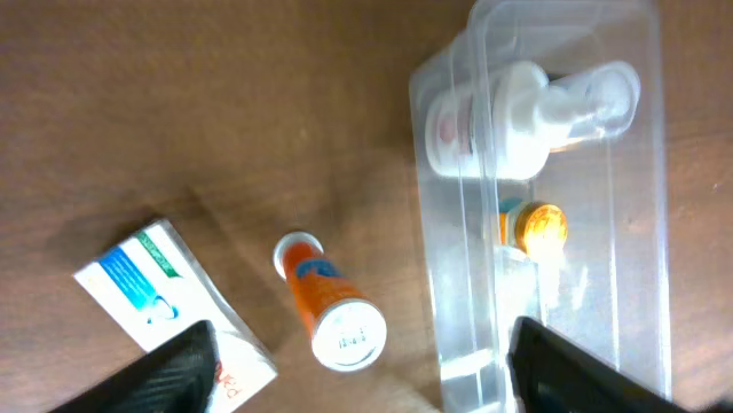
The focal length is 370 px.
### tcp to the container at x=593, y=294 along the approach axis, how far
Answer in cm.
21.7 centimetres ahead.

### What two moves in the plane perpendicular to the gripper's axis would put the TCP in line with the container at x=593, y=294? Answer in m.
Move the gripper 0.222 metres right and 0.163 metres down.

